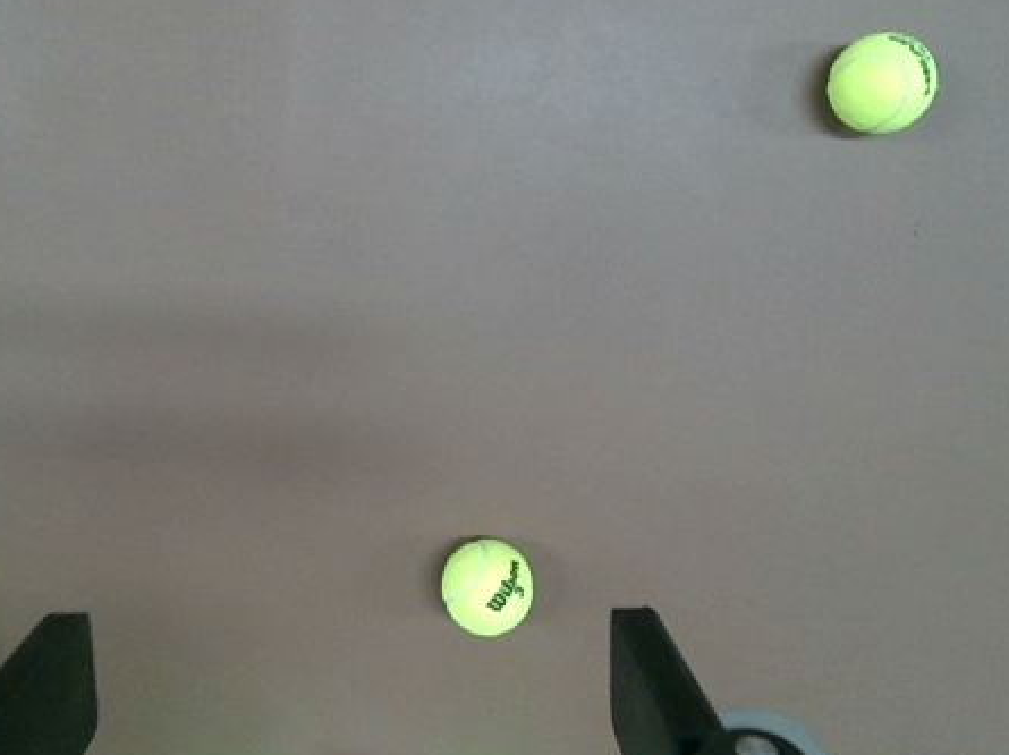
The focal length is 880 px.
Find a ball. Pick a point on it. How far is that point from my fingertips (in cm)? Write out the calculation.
Where the fingertips would meet: pixel (353, 622), depth ~ 16.4 cm
Ball: pixel (883, 78), depth ~ 57.7 cm
Forward = object depth - fingertip depth = 57.7 - 16.4 = 41.3 cm
Right of the fingertips ~ 32.3 cm
Down from the fingertips ~ -20.9 cm
Distance = sqrt(forward**2 + right**2 + down**2) = sqrt(41.3**2 + 32.3**2 + (-20.9)**2) = 56.4 cm
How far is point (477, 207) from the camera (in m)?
0.65
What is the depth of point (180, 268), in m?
0.66
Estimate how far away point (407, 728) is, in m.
0.72
